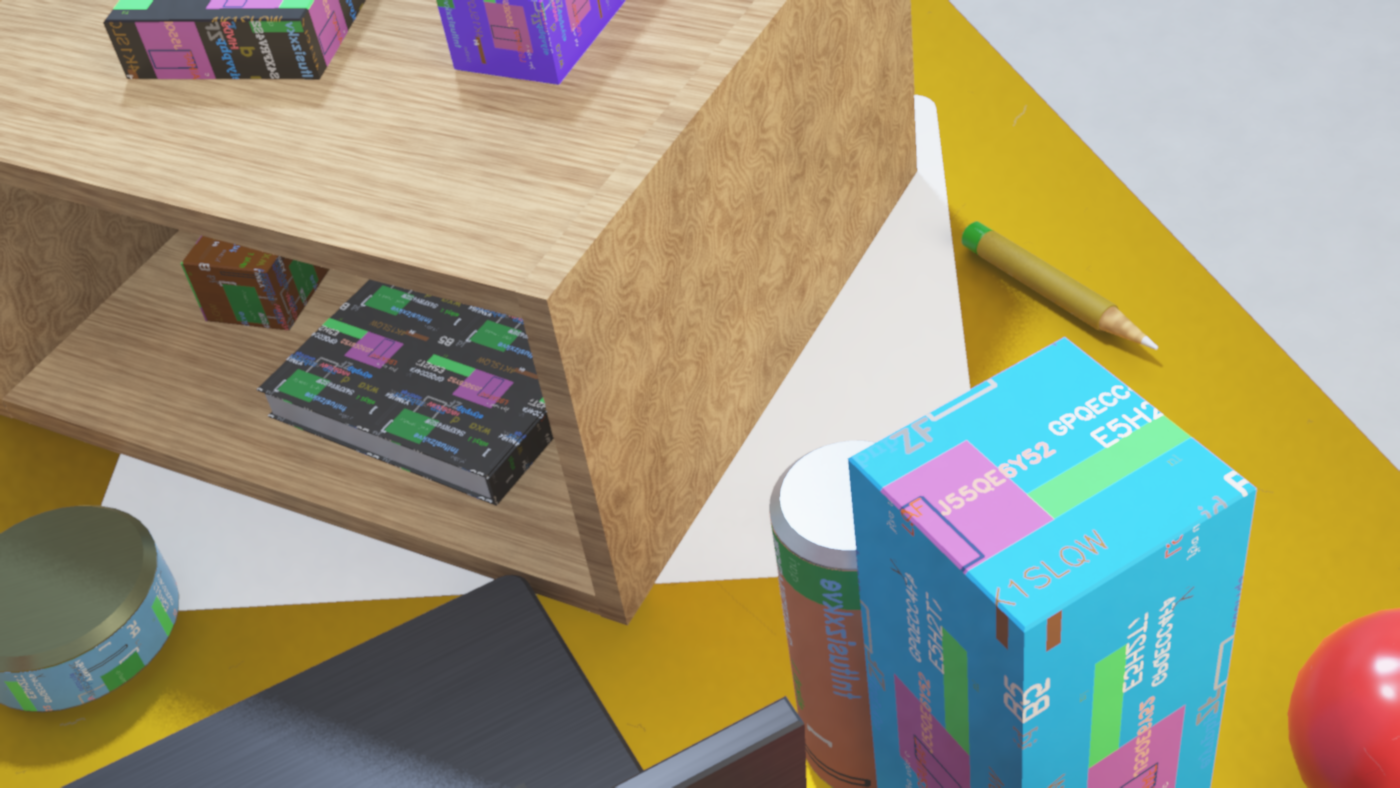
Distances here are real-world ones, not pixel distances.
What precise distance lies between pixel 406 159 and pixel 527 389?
0.143m

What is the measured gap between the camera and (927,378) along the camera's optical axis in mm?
745

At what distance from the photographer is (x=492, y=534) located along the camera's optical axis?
694mm

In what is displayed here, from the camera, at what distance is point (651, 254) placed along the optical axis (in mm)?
608

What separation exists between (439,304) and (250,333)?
100mm

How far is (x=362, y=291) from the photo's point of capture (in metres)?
0.789

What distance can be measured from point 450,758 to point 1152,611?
11.35 inches

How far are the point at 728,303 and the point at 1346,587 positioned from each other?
0.851 feet

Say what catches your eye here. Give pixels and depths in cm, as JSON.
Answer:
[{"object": "can", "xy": [79, 606], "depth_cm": 66.3}]

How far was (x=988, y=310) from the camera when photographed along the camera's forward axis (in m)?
0.772

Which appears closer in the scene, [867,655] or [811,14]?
[867,655]

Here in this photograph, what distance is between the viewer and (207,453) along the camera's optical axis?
74.9cm

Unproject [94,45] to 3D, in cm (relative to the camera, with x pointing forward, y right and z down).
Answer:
(70.2, -25.0, -14.4)

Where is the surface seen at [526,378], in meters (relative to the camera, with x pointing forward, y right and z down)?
(0.732, -0.075, -0.007)

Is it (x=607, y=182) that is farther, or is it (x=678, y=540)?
(x=678, y=540)

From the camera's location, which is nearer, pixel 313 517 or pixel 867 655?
pixel 867 655

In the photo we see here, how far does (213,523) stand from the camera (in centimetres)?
73.5

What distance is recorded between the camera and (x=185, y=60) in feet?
2.183
